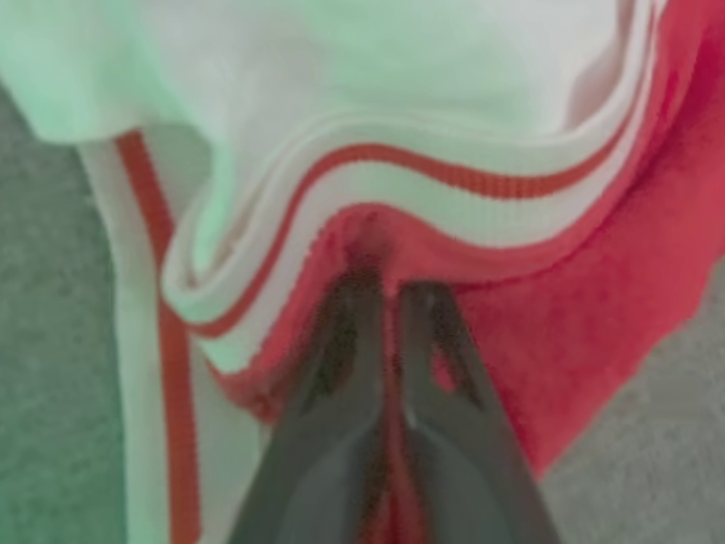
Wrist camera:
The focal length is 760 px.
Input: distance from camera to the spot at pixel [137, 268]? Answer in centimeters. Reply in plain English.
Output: The spot at pixel [137, 268] appears at a camera distance of 9.4 centimetres.
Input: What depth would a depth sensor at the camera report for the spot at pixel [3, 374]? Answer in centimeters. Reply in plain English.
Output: Looking through the camera, the spot at pixel [3, 374] is about 9.1 centimetres away.
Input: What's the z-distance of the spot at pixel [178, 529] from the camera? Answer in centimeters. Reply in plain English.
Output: In camera coordinates, the spot at pixel [178, 529] has a depth of 9.8 centimetres.
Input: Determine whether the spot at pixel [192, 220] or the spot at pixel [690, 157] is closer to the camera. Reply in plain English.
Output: For the spot at pixel [192, 220] versus the spot at pixel [690, 157], closer to the camera is the spot at pixel [192, 220].
